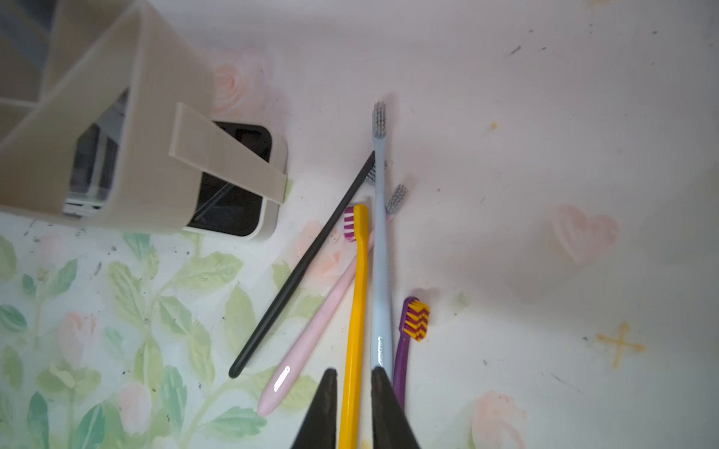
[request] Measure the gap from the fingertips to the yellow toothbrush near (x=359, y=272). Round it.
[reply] 0.09 m
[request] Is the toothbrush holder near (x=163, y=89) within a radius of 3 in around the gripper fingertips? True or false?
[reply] false
